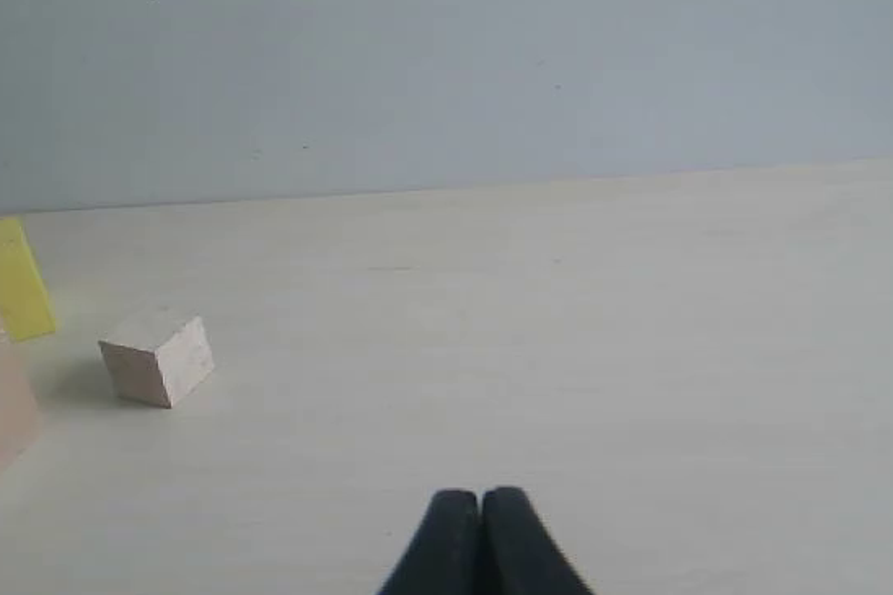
The forward distance from the fingertips along the approach axis to the tiny pale wood cube at <155, 352> is 293 mm.
Compared with the fingertips, the tiny pale wood cube at <155, 352> sits off to the side by 163 mm left.
